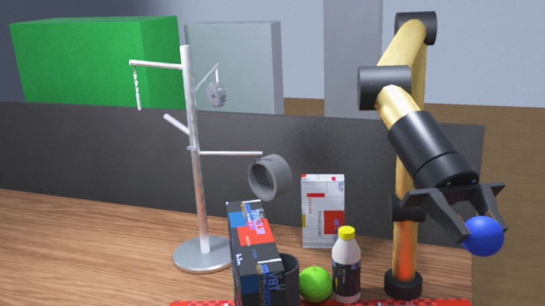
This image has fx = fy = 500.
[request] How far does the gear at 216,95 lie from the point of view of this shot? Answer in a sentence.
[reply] By my estimate, the gear at 216,95 is 110.6 centimetres from the camera.
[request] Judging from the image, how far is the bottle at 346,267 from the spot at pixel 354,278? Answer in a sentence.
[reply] The 3D distance between the bottle at 346,267 and the spot at pixel 354,278 comes to 3.3 centimetres.
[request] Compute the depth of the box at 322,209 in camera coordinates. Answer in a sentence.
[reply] The image puts the box at 322,209 at a depth of 114.2 centimetres.
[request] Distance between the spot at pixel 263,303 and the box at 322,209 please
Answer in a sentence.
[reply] The box at 322,209 lies at a distance from the spot at pixel 263,303 of about 58.7 centimetres.
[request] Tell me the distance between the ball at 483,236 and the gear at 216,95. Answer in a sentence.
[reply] From the ball at 483,236 to the gear at 216,95 it is 73.6 centimetres.
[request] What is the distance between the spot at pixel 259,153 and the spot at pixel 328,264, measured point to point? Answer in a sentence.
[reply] Taking depth into account, the spot at pixel 259,153 and the spot at pixel 328,264 are 29.5 centimetres apart.
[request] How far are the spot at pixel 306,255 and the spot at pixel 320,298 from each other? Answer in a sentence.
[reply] The spot at pixel 306,255 and the spot at pixel 320,298 sit about 19.6 centimetres from each other.
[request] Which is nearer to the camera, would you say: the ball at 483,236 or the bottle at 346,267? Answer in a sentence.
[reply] Of the ball at 483,236 and the bottle at 346,267, the shallower in depth is the ball.
